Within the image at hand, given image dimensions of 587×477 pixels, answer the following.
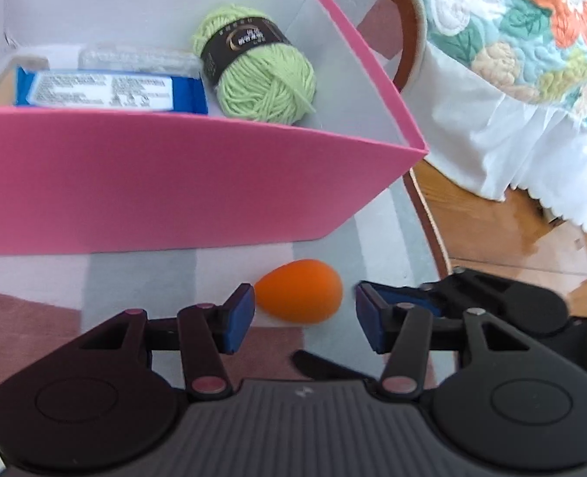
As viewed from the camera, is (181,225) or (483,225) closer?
(181,225)

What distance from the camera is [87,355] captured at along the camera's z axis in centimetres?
6.5

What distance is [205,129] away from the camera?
0.098 metres

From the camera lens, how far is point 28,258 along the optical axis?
0.445 ft

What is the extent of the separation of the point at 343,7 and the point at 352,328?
0.314 meters

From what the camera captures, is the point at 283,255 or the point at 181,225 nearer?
the point at 181,225

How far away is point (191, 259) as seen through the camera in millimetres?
188

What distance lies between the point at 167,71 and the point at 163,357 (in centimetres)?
18.2

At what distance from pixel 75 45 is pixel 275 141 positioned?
0.811 ft

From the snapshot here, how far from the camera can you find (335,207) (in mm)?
191

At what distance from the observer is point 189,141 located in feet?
0.334

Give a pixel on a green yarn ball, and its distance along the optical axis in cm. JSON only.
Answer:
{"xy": [255, 73], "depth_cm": 19.8}

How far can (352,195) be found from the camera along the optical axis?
0.599 ft

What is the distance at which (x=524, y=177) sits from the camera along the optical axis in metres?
0.550

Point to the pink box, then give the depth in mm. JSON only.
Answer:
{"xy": [168, 190], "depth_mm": 126}

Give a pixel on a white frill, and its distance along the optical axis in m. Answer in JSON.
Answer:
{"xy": [498, 135], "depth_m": 0.357}

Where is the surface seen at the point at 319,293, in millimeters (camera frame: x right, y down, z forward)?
(14, 31, 180)

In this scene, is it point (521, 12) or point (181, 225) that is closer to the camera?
point (181, 225)

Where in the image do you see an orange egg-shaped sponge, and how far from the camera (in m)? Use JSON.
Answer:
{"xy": [298, 288], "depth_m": 0.179}

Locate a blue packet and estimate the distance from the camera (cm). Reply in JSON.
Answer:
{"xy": [111, 92], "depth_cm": 15.2}

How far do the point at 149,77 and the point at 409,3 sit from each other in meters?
0.260

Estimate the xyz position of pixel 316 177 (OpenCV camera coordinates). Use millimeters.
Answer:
(11, -29, 149)
